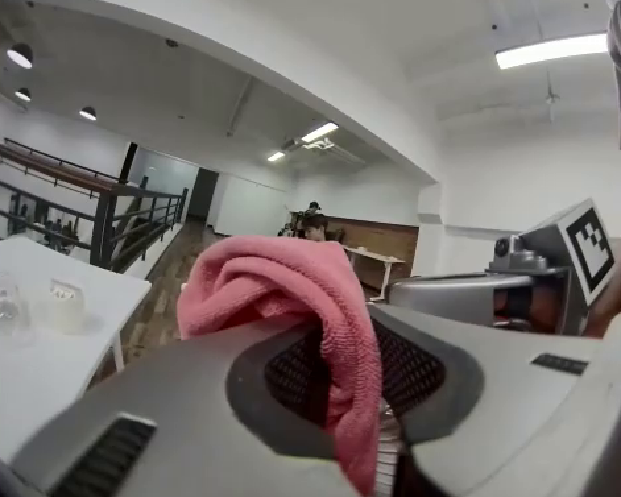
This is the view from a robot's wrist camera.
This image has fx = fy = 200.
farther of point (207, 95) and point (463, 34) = point (207, 95)
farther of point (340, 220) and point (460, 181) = point (340, 220)
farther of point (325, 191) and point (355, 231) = point (325, 191)
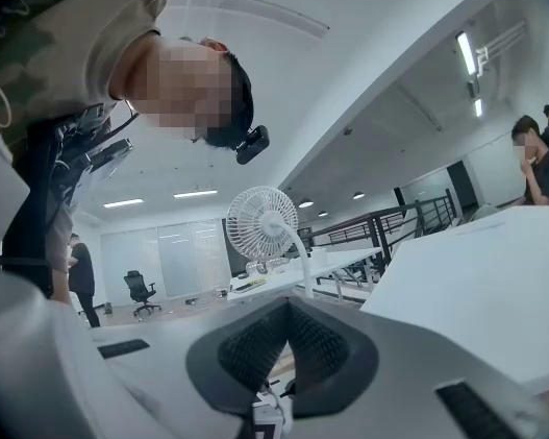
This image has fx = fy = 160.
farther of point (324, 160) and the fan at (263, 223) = point (324, 160)
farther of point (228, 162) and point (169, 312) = point (228, 162)
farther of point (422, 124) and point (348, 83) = point (422, 124)
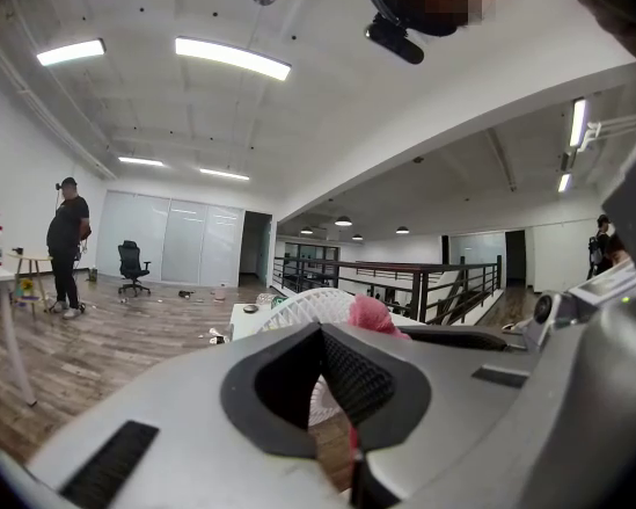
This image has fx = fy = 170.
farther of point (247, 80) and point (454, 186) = point (454, 186)
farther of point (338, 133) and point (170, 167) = point (170, 167)
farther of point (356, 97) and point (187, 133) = point (187, 133)
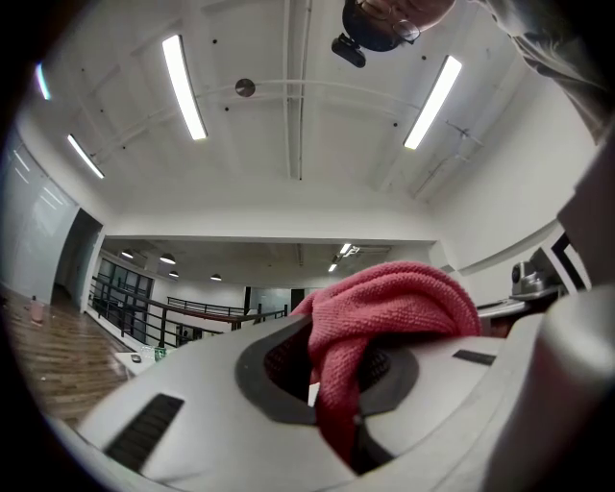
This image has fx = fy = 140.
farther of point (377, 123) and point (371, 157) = point (371, 157)
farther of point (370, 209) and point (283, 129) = point (370, 209)
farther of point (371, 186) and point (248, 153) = point (371, 186)
